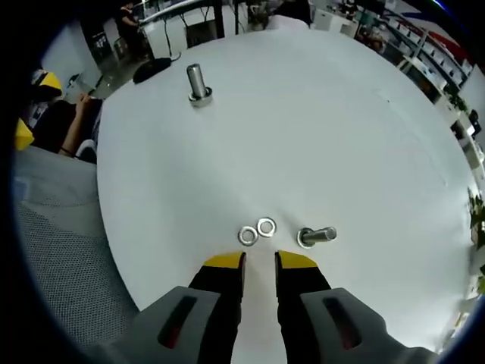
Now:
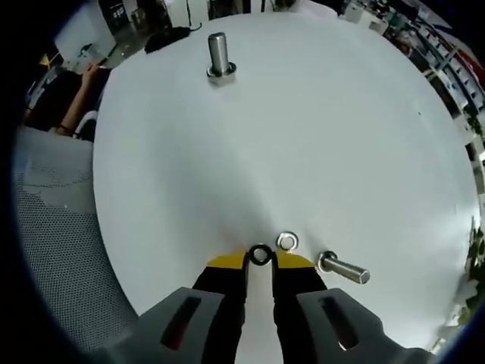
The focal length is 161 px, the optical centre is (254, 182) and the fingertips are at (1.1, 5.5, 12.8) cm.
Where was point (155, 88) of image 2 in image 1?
[146, 114]
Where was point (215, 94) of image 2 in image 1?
[197, 115]
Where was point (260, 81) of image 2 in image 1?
[233, 100]
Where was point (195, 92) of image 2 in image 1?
[180, 115]
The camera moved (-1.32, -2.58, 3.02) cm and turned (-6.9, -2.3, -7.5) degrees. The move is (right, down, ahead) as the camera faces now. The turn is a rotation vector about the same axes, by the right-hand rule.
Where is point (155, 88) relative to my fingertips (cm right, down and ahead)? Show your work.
Match in image 1: (146, 114)
Lens distortion: too large to triangulate
Depth ≈ 17.2 cm
Right of the camera ≈ -14.4 cm
Down from the camera ≈ -13.7 cm
Offset = (right, down, depth) − fingertips = (-14.4, -13.7, 17.2) − (1.1, 5.5, 12.8) = (-15.5, -19.2, 4.4) cm
Would closing now pinch that exact spot? no
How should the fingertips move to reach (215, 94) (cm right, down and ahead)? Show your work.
Match in image 1: (197, 115)
Lens distortion: too large to triangulate
Depth ≈ 16.4 cm
Right of the camera ≈ -4.5 cm
Down from the camera ≈ -10.2 cm
Offset = (right, down, depth) − fingertips = (-4.5, -10.2, 16.4) − (1.1, 5.5, 12.8) = (-5.6, -15.7, 3.6) cm
Would closing now pinch that exact spot? no
